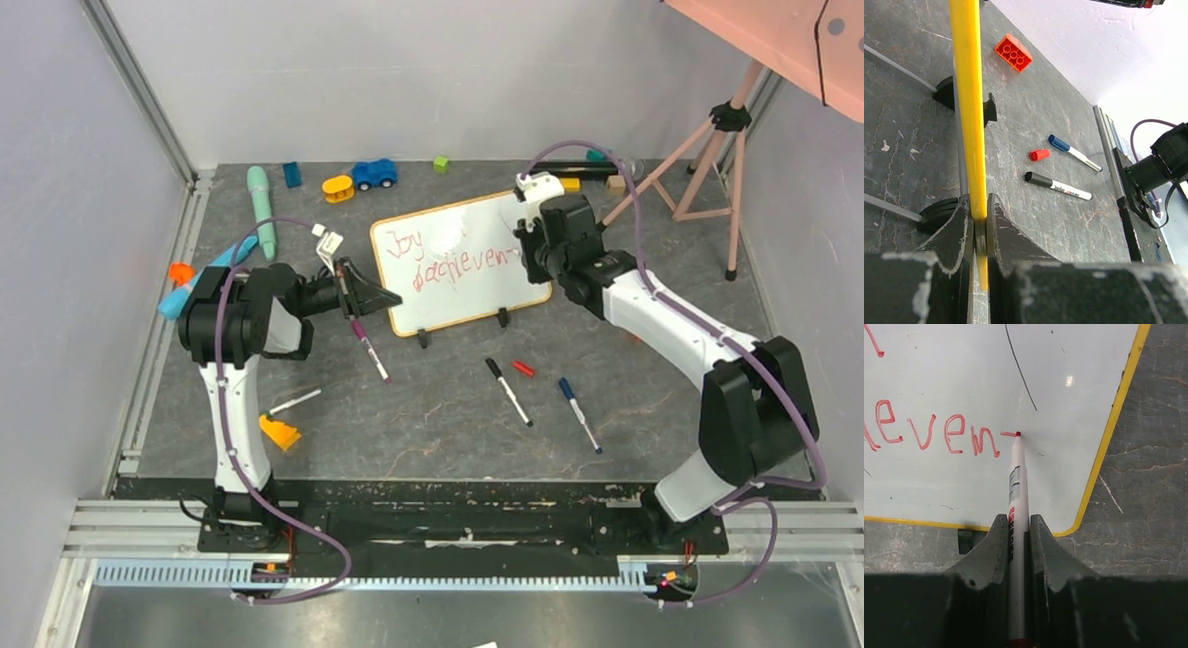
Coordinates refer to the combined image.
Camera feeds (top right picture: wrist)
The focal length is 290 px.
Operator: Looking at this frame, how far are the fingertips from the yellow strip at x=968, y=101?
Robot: My estimate: 84mm.
